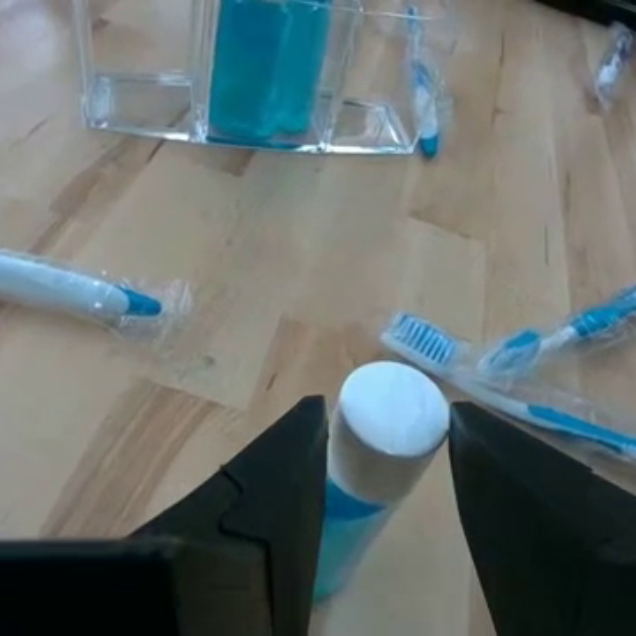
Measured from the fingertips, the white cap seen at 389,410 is 0.3 cm away.
